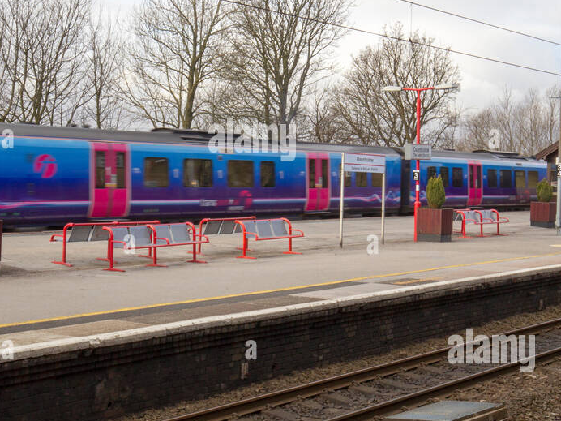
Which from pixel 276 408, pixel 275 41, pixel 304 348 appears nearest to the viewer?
pixel 276 408

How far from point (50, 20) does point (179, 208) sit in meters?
18.5

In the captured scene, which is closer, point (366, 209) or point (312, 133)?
point (366, 209)

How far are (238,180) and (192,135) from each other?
210 cm

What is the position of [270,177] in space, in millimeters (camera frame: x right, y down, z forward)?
(-335, -1097, 27827)

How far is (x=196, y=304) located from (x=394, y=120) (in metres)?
43.0

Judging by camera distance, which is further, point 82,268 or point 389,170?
point 389,170

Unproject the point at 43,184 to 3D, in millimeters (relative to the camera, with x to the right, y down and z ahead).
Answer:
(-5975, -655, 21193)

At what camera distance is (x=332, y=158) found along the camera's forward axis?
30499 mm

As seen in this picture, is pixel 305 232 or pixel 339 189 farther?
pixel 339 189

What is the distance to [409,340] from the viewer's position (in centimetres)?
1260

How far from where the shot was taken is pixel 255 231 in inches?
762

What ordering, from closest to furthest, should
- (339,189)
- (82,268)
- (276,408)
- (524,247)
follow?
1. (276,408)
2. (82,268)
3. (524,247)
4. (339,189)

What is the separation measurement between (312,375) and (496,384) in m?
2.23

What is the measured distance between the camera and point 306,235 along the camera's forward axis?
77.0 ft

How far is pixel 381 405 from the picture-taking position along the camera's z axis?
895 cm

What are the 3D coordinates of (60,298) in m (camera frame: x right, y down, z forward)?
(-3.02, 1.20, 11.61)

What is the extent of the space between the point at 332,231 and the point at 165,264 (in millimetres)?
9944

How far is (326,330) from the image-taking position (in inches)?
438

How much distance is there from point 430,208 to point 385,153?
10912 mm

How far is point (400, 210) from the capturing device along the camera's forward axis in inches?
1364

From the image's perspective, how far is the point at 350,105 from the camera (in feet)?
174

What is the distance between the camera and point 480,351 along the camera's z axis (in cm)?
1245
